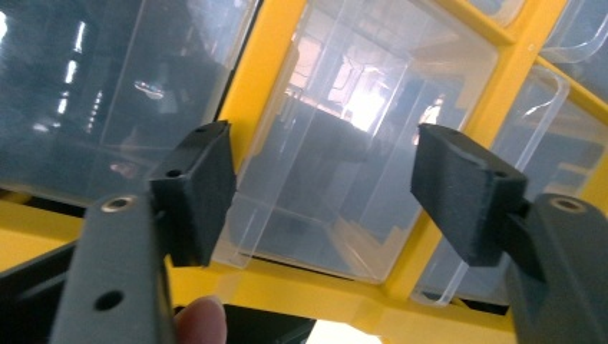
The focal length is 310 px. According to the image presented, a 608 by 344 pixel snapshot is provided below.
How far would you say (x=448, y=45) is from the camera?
119 millimetres

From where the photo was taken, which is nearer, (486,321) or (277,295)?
(277,295)

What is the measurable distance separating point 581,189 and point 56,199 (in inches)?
9.44

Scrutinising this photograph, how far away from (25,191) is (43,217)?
0.01 m

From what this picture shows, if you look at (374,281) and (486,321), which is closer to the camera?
(374,281)

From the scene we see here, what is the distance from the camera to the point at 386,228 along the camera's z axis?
0.13 meters

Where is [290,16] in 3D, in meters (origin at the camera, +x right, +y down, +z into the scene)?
(-0.004, -0.048, 0.095)

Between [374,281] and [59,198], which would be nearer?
[59,198]

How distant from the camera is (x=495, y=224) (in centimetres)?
7.9

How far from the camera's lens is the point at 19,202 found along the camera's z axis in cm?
9.9

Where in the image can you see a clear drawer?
[344, 144]

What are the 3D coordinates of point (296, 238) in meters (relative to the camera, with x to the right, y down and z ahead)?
(-0.002, 0.027, 0.123)

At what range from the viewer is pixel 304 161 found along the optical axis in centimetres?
11.6

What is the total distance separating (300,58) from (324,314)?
0.10 metres

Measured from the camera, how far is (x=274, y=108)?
0.10 metres

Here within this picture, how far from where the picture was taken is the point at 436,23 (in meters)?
0.12

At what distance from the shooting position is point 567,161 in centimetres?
15.4

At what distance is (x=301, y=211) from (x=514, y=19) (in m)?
0.11
